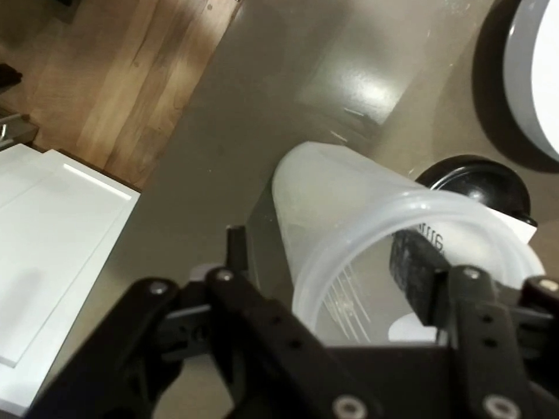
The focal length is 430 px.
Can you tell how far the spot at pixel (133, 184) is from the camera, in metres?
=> About 1.215 m.
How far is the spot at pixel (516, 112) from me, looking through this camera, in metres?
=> Somewhere near 0.286 m.
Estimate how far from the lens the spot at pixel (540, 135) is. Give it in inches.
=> About 10.7 in.
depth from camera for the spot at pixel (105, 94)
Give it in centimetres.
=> Its depth is about 112.3 cm.
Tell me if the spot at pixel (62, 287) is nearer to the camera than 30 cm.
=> No.
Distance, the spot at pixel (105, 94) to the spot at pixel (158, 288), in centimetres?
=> They're about 115.1 cm apart.
